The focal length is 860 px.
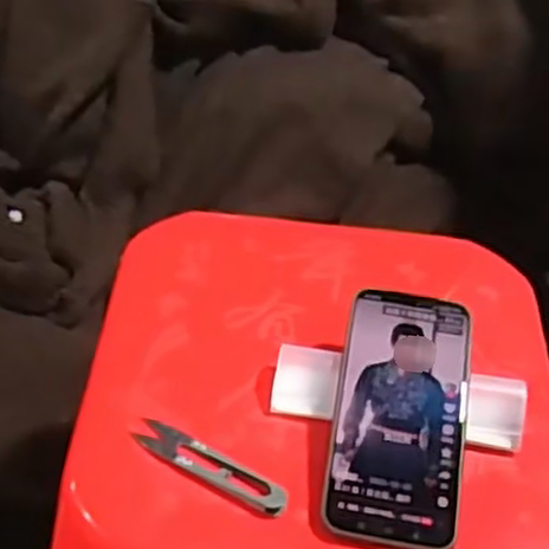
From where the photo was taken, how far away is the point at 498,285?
0.64m

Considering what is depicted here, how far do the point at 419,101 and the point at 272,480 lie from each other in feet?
2.43

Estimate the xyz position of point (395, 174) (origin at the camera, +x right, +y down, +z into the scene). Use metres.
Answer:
(0.161, -0.132, 1.171)

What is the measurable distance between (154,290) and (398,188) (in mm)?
641

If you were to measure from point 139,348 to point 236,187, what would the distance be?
18.84 inches

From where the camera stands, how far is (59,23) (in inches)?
37.86

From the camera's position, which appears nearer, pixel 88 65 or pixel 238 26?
pixel 88 65

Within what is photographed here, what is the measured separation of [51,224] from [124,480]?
18.29 inches

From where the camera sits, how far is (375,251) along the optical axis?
0.66m

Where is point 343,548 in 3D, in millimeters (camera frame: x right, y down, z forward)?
(38, 151, 466)

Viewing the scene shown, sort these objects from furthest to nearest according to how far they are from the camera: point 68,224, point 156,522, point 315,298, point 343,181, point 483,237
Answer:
1. point 483,237
2. point 343,181
3. point 68,224
4. point 315,298
5. point 156,522

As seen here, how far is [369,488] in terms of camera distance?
0.48 m

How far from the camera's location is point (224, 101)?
1.05m

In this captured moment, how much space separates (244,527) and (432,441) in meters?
0.12

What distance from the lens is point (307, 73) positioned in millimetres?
1048

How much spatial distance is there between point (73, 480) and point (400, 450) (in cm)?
19.0

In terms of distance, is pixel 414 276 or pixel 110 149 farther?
pixel 110 149

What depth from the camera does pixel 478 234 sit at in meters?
1.15

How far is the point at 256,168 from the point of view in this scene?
3.325 ft

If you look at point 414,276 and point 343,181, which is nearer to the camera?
point 414,276

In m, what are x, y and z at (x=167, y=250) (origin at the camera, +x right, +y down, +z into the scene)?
(-0.078, -0.018, 0.627)

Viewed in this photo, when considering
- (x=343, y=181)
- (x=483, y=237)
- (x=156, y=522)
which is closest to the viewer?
(x=156, y=522)

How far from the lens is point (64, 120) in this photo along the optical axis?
94.6cm
